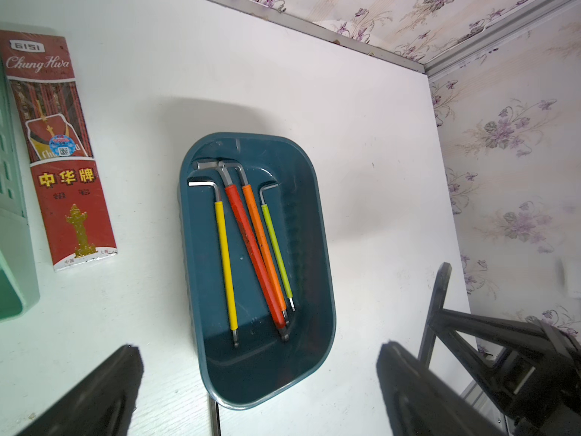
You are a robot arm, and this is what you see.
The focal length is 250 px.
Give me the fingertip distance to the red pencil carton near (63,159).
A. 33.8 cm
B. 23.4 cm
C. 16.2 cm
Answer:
B. 23.4 cm
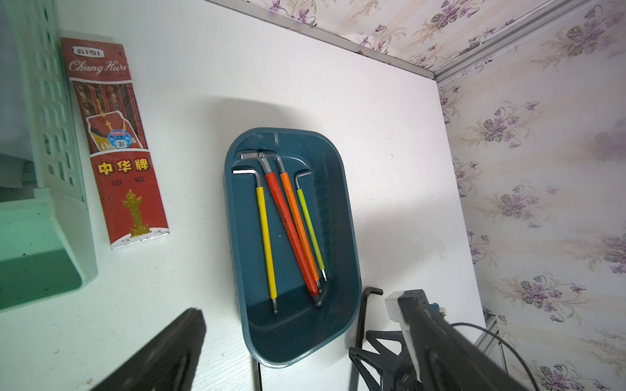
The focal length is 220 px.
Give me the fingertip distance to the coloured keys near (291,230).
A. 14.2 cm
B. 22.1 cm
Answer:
B. 22.1 cm
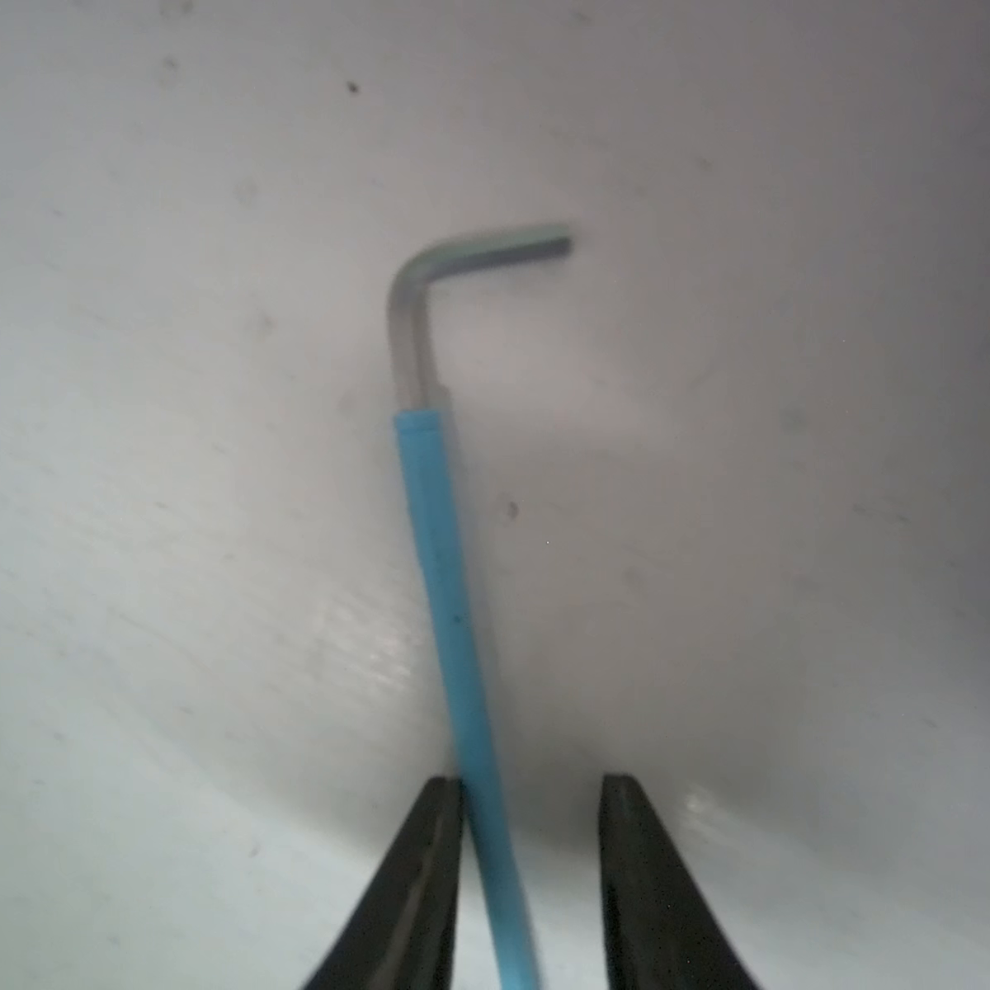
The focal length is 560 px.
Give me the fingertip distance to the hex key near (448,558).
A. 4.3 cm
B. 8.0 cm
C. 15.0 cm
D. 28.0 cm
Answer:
A. 4.3 cm
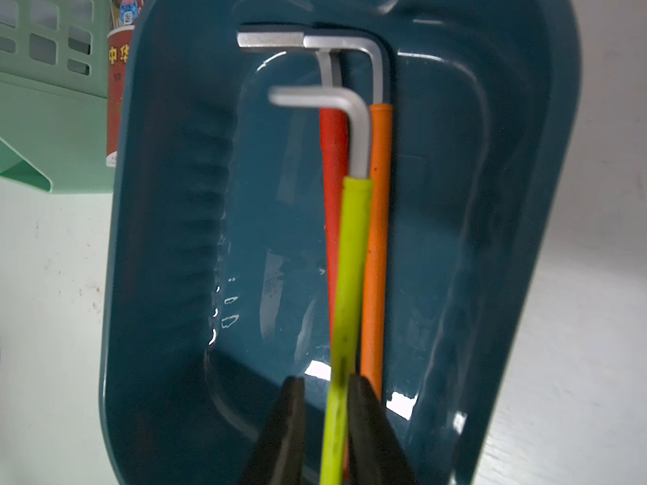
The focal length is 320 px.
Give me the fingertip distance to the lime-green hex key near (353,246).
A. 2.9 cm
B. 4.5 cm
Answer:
B. 4.5 cm
